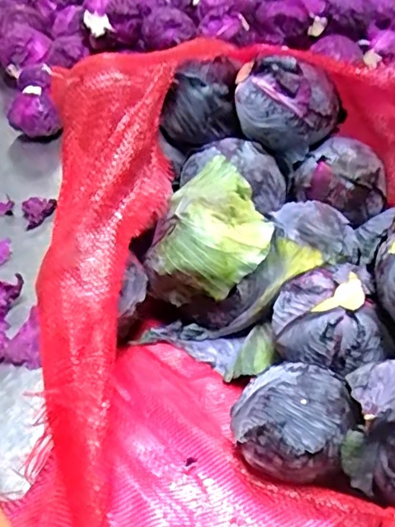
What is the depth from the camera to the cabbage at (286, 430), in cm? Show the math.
Edge pixels: (230, 421), (358, 421)
Actual size across the line of sight ≈ 12.4 cm
Size in the image = 358 - 230 = 128 px
Focal length ≈ 550 px
Depth = focal length * actual size / size in the image = 550 * 12.4 / 128 = 53.3 cm
